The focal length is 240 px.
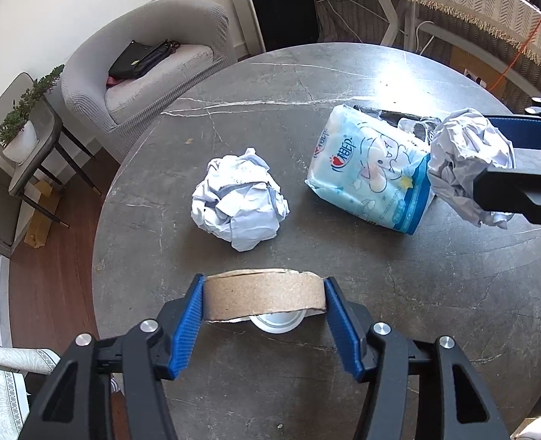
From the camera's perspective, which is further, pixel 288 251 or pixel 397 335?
pixel 288 251

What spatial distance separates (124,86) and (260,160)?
104.0 centimetres

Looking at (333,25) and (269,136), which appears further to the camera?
(333,25)

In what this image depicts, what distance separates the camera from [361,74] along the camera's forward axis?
0.22 metres

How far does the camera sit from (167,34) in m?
0.84

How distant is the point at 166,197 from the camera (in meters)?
0.18

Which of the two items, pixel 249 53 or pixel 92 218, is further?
pixel 249 53

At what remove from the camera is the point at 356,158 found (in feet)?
0.41

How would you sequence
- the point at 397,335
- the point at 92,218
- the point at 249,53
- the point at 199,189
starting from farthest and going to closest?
the point at 249,53
the point at 92,218
the point at 199,189
the point at 397,335

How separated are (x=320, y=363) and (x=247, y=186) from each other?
10.3 centimetres

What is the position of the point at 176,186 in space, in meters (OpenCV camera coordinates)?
(-0.077, -0.028, 0.184)

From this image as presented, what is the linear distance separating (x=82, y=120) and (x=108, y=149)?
0.630 ft

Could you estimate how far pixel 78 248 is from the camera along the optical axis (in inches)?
34.77

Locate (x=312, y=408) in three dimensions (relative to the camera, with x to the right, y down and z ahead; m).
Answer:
(0.023, 0.099, 0.095)

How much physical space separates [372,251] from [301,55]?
0.27 meters

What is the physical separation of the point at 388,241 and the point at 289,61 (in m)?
0.25

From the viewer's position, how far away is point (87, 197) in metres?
1.04

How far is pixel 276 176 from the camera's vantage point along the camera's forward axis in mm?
169

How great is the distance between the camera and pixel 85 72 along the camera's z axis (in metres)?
0.65

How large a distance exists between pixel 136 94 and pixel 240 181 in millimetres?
873

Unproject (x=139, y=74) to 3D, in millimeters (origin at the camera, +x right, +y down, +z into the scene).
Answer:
(-550, -616, 760)

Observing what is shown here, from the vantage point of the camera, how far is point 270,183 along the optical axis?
5.11 inches

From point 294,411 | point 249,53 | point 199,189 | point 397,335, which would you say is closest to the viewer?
point 397,335
